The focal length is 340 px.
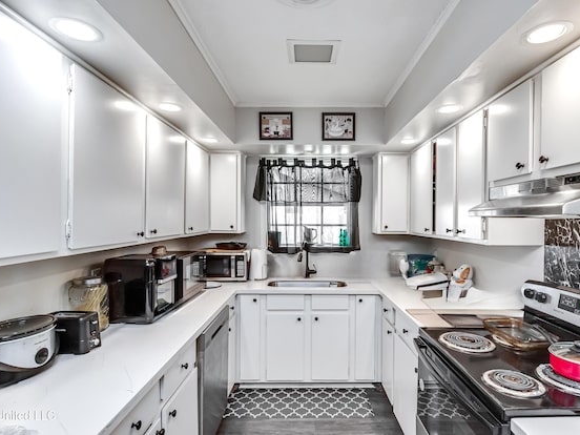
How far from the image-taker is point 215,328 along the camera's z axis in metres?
2.22

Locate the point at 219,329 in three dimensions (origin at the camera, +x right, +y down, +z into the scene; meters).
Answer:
(-0.48, 0.76, 2.30)

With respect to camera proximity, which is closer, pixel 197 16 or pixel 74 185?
pixel 74 185

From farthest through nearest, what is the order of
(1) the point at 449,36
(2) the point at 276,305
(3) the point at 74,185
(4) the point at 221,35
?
(2) the point at 276,305 → (4) the point at 221,35 → (1) the point at 449,36 → (3) the point at 74,185

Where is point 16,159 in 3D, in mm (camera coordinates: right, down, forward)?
(-901, -192, 1154)

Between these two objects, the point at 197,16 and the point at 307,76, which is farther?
the point at 307,76

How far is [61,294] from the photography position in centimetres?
175

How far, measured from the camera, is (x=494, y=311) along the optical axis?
2044 mm

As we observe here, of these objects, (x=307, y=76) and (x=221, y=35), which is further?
(x=307, y=76)

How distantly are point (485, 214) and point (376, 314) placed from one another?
156cm

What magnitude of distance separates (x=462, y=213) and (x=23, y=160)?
2234mm

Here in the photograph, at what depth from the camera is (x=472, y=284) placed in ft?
8.34

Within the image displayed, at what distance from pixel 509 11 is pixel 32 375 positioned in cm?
218

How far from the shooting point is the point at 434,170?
263 centimetres

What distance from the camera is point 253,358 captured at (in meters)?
2.95

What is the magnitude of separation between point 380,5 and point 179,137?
5.36 ft

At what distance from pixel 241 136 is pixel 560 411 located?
2801 millimetres

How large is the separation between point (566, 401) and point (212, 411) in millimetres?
1891

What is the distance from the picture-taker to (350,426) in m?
2.44

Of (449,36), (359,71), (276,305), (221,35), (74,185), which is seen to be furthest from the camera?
(276,305)

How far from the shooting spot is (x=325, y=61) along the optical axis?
229cm

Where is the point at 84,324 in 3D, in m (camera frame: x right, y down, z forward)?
(-0.88, 0.46, 1.50)

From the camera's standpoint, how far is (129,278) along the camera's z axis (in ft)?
6.27
